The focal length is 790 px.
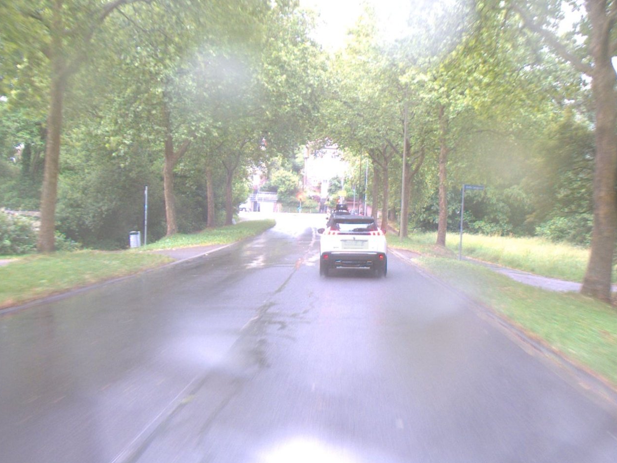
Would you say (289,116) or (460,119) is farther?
(289,116)

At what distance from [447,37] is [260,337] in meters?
13.8

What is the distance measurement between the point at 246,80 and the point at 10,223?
531 inches

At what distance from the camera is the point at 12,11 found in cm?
1608

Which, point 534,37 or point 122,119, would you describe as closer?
point 534,37

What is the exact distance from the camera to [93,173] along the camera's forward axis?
4676 cm

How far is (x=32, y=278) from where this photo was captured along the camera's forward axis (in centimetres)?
1548

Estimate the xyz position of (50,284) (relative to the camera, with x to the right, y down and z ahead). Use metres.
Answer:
(-4.77, 0.94, 15.22)

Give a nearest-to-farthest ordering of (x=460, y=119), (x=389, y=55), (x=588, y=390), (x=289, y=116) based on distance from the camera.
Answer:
(x=588, y=390) → (x=460, y=119) → (x=389, y=55) → (x=289, y=116)

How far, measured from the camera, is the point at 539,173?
27694mm

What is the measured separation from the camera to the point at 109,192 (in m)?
47.6

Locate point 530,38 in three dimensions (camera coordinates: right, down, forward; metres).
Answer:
(6.22, -5.16, 21.66)

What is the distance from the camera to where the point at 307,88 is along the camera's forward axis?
41059 mm

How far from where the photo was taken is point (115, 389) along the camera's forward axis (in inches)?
275

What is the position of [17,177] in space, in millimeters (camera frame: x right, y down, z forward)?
(-26658, -4800, 75545)

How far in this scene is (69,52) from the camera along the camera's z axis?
26766 millimetres

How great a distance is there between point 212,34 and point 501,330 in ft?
57.9

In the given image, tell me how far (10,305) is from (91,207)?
36.2 metres

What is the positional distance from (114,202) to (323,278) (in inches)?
1201

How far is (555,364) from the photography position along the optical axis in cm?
804

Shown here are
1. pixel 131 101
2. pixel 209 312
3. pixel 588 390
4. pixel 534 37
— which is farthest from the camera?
pixel 131 101

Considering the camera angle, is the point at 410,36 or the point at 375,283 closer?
the point at 375,283

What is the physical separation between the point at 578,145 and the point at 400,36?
8.89 m
